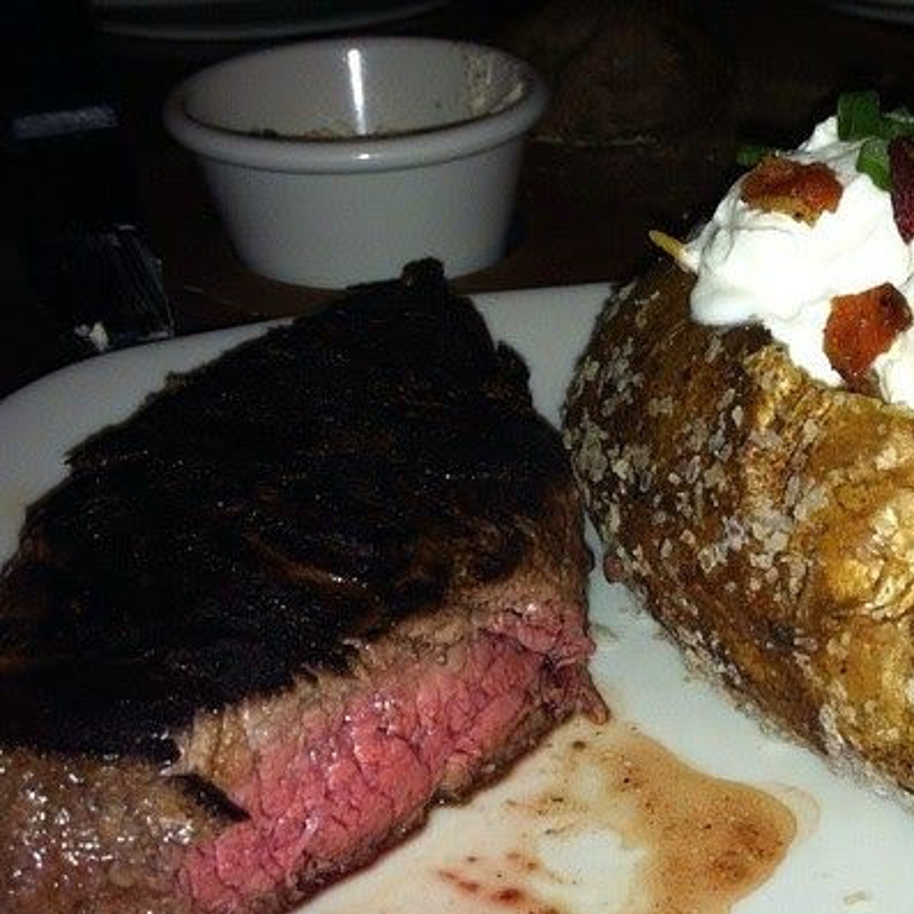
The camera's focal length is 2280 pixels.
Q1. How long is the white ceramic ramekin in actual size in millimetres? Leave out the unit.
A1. 71

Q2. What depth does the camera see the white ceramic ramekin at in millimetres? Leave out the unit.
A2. 440

